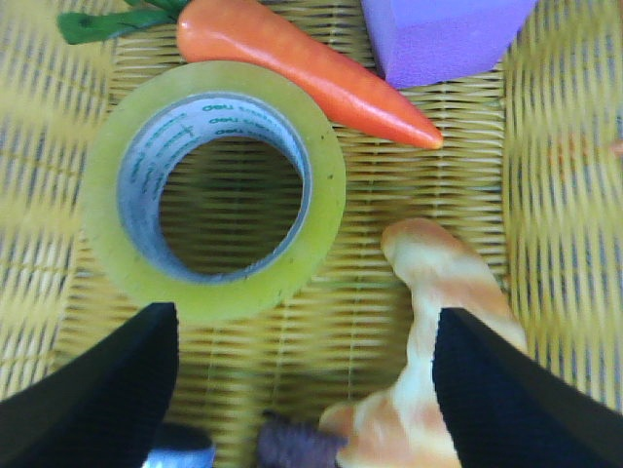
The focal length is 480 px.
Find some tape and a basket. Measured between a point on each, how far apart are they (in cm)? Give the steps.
Tape: at (198, 102), depth ~ 21.7 cm
Basket: at (524, 180), depth ~ 23.9 cm
Gap across the image ~ 16.0 cm
Depth gap = 23.9 - 21.7 = 2.2 cm
Distance = sqrt(gap across the image**2 + depth gap**2) = sqrt(16.0**2 + 2.2**2) = 16.2 cm
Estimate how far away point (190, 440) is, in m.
0.199
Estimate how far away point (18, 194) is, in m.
0.215
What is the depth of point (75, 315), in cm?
24.0
